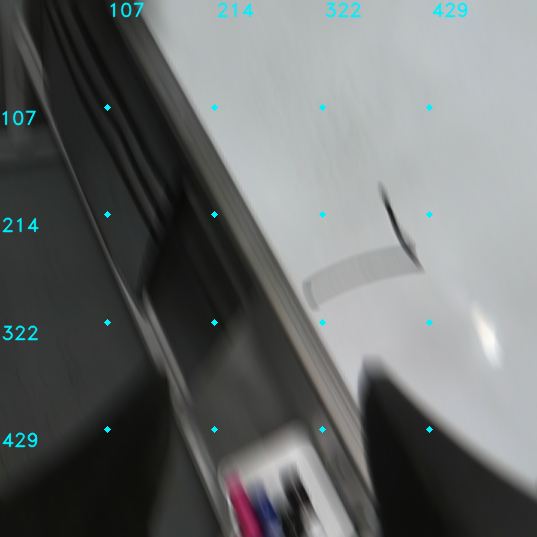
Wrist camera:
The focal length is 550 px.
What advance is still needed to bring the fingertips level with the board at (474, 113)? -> Along where the gripper points, the separation between its tips and the board at (474, 113) is 23.0cm.
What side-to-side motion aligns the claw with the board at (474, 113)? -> Lining my fingers up with the board at (474, 113) takes a sideways move of 11.8cm to the right.
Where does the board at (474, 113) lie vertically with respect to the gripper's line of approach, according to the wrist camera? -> Relative to where the jaws point in the wrist view, the board at (474, 113) is 3.6cm up.
